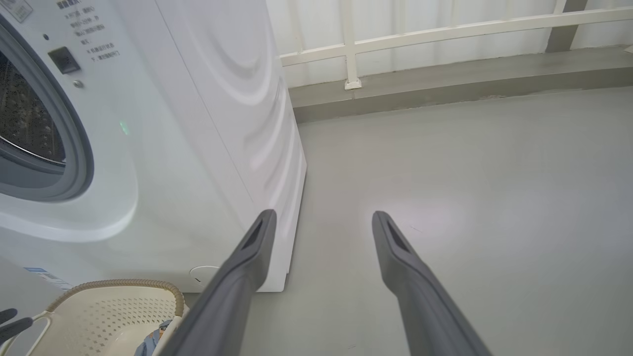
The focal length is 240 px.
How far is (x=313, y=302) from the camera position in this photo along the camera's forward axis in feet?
1.45

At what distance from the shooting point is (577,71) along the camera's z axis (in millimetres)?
770

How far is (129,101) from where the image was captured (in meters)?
0.21

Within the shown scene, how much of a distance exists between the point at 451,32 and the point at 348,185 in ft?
2.19

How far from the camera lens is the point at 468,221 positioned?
496mm

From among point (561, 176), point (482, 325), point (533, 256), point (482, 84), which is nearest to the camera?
point (482, 325)

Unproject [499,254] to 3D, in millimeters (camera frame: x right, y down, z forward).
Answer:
(333, 140, 429)

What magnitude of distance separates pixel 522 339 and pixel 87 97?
0.62 metres

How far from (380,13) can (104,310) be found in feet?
3.71

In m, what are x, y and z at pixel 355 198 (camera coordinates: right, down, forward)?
(0.100, 0.052, 0.615)

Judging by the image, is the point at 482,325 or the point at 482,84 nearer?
the point at 482,325

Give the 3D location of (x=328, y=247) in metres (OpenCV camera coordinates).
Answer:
(0.026, 0.152, 0.521)

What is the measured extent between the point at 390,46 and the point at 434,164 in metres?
0.49

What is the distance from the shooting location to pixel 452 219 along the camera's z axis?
506 mm

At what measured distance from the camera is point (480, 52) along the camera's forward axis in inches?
37.52

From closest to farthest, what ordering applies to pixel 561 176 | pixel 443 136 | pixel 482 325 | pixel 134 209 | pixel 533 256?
pixel 134 209 → pixel 482 325 → pixel 533 256 → pixel 561 176 → pixel 443 136

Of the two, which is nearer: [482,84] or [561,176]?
[561,176]

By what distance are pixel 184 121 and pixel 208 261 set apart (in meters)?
0.26

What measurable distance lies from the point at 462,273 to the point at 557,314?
13.5 centimetres

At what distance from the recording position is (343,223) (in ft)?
1.84

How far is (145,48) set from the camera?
0.619 ft

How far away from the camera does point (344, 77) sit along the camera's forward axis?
1.03m

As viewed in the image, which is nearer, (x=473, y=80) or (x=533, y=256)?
(x=533, y=256)
